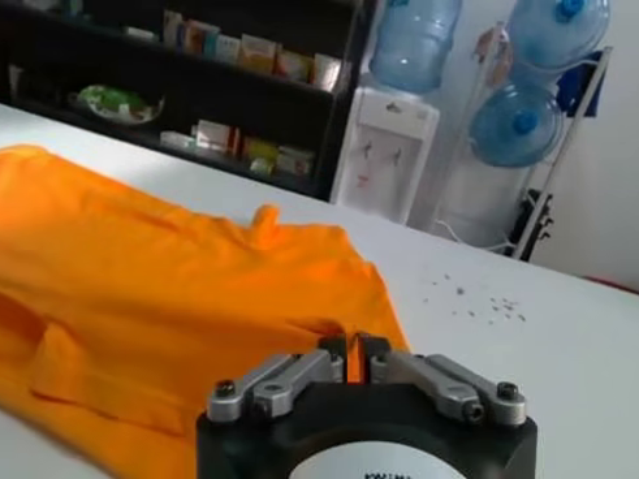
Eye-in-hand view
What's the camera depth reading for point 275,152 (cm)? Leave out the unit. Answer: 187
So how far away from us is point 126,133 in this picture (cm)? Leave out the unit. Answer: 183
Can you tell me which is farther away, point 73,415 or point 13,344? Answer: point 13,344
how far away is point 584,34 from point 73,415
I need it in cm. Leave out the unit. Answer: 148
If I'm looking through this camera, how far away is point 584,34 (cm)? Leave out the unit. Answer: 119
